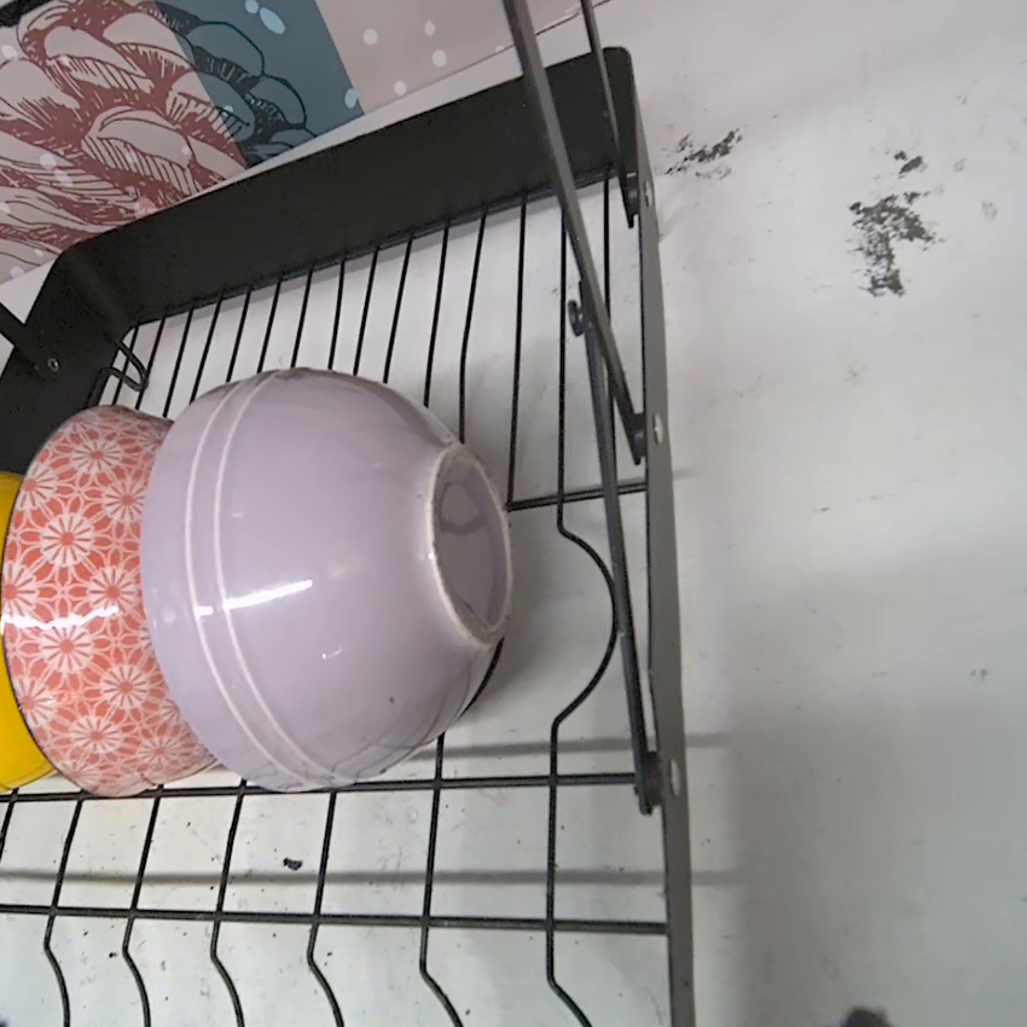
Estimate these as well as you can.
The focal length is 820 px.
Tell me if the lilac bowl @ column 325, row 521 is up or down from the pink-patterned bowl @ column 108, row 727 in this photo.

up

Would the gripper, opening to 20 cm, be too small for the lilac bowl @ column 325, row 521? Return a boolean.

false

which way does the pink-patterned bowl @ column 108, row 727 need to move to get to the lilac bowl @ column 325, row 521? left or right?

right

